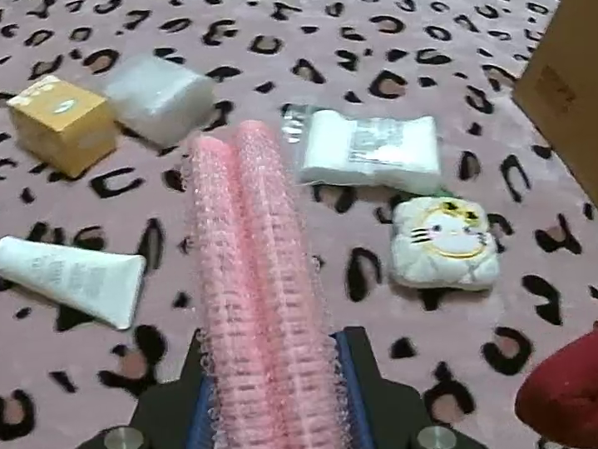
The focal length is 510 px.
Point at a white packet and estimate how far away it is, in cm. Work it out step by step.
Pixel: (368, 147)
Endpoints: (360, 187), (365, 118)
Apparent span = √((365 − 360)² + (187 − 118)²) = 69 px
Physical span ≈ 5.0 cm
Distance from the camera = focal length × physical span / apparent span = 510 × 5.0 / 69 = 37.0 cm
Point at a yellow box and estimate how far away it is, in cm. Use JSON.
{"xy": [61, 122], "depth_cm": 33.7}
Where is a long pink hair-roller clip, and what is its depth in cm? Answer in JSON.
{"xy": [262, 285], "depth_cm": 10.2}
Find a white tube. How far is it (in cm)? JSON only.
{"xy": [68, 278], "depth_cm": 29.7}
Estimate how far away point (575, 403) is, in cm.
9.1
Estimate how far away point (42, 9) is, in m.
0.52
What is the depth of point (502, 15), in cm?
53.3
